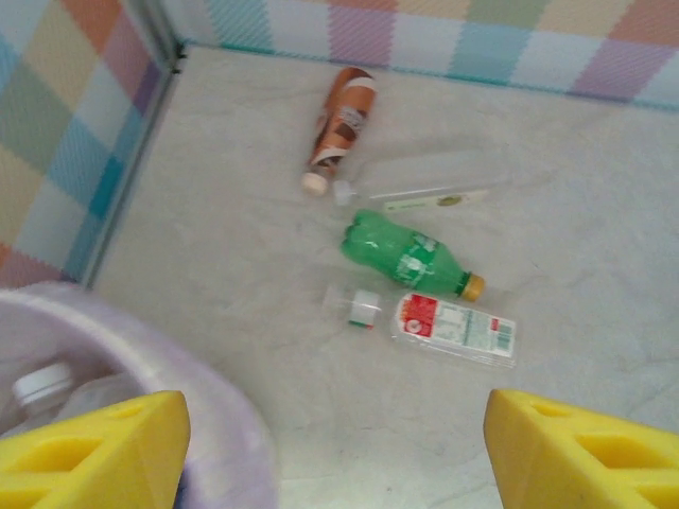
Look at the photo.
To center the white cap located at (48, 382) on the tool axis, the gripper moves 20.3cm to the left and 13.7cm down.
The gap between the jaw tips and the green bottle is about 35.8cm.
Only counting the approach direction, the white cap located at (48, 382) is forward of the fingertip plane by 15.7cm.
